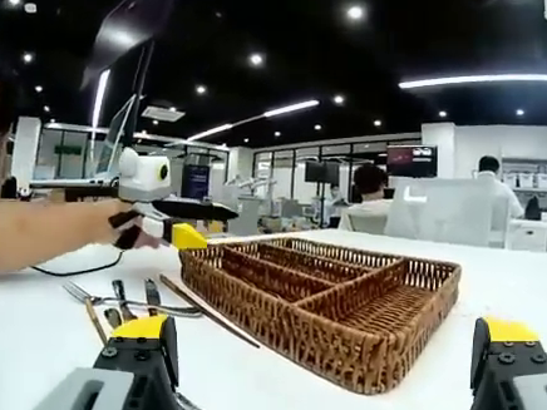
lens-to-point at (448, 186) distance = 89.7 cm
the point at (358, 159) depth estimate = 473.9 cm
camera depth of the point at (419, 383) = 15.2 cm
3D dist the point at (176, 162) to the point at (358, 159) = 351.9 cm
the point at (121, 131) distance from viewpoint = 63.5 cm
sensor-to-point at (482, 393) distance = 5.1 cm
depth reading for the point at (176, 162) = 499.4 cm
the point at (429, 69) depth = 255.4 cm
